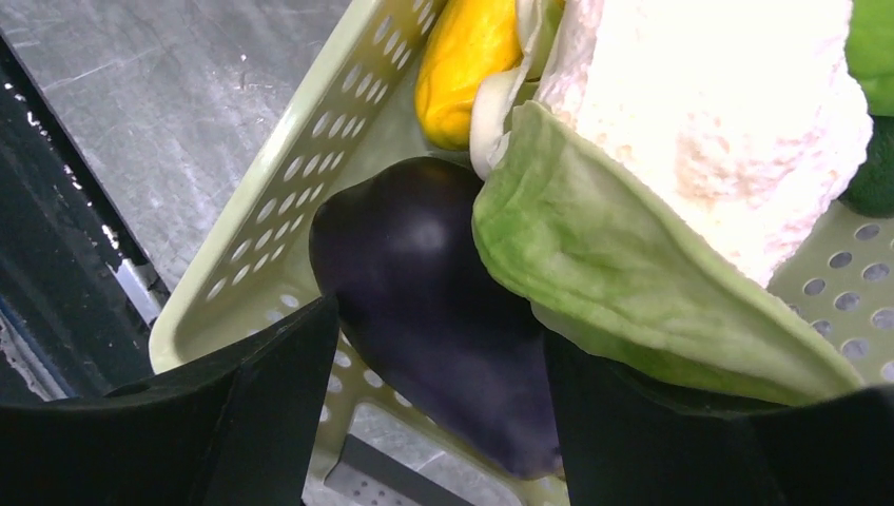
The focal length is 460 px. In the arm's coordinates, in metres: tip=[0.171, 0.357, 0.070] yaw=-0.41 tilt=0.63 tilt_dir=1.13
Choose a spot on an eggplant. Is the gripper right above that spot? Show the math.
Eggplant: pixel (445, 332)
Where the gripper would land: (437, 308)
Gap right in the picture ≈ 0.003 m
Gap up in the picture ≈ -0.004 m
Picture right, in the arm's axes = (cos(yaw), sin(yaw)) = (cos(-0.41), sin(-0.41)) = (0.917, -0.399)
Picture up, in the arm's axes = (-sin(yaw), cos(yaw)) = (0.399, 0.917)
Move = gap right * picture right + gap up * picture up = 0.003 * (0.917, -0.399) + (-0.004) * (0.399, 0.917) = (0.001, -0.005) m
New position = tip + move = (0.171, 0.357) + (0.001, -0.005) = (0.172, 0.352) m
Length of the move = sqrt(0.001^2 + (-0.005)^2) = 0.005 m
Lined up (within 0.02 m)? 0.005 < 0.02, so yes
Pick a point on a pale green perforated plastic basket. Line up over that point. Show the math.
Pale green perforated plastic basket: pixel (346, 132)
Where the gripper would land: (437, 308)
Gap right in the picture ≈ -0.031 m
Gap up in the picture ≈ 0.055 m
Picture right, in the arm's axes = (cos(yaw), sin(yaw)) = (cos(-0.41), sin(-0.41)) = (0.917, -0.399)
Picture up, in the arm's axes = (-sin(yaw), cos(yaw)) = (0.399, 0.917)
Move = gap right * picture right + gap up * picture up = -0.031 * (0.917, -0.399) + 0.055 * (0.399, 0.917) = (-0.006, 0.063) m
New position = tip + move = (0.171, 0.357) + (-0.006, 0.063) = (0.165, 0.420) m
Length of the move = sqrt((-0.006)^2 + 0.063^2) = 0.063 m
Lined up before moving (within 0.02 m)? 0.063 >= 0.02, so no
